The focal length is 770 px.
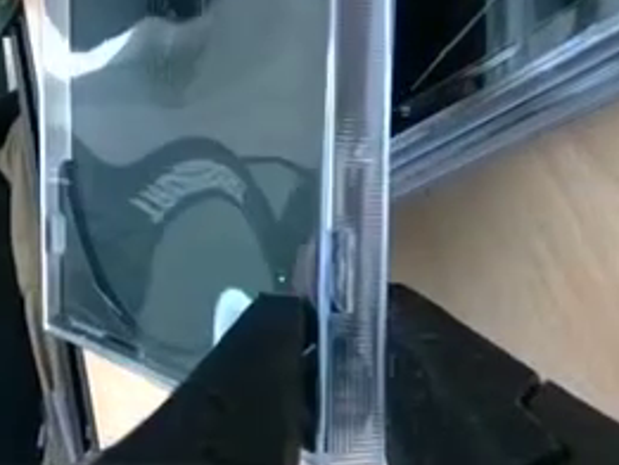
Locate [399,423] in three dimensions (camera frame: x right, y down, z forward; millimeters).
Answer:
(10, 22, 92)

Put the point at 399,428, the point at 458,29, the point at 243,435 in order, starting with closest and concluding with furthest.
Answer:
the point at 243,435 → the point at 399,428 → the point at 458,29

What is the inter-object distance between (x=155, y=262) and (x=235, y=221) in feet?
0.096

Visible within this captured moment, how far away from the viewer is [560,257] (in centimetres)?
11.3

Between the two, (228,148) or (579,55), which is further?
(228,148)

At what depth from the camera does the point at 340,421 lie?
0.097 meters

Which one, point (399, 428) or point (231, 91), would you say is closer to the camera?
point (399, 428)

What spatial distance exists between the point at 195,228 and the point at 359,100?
61 millimetres

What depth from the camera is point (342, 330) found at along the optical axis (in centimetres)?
9.8

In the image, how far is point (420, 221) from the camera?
131 millimetres

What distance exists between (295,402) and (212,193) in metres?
0.079

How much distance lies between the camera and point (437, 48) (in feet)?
0.416

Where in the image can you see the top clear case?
(209, 60)

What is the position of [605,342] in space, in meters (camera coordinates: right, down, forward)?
(0.040, 0.015, 0.108)

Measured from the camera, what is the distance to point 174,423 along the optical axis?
0.219ft

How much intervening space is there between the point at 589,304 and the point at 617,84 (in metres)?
0.031

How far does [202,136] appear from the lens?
15.2cm

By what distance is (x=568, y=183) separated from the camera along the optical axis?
0.112 metres
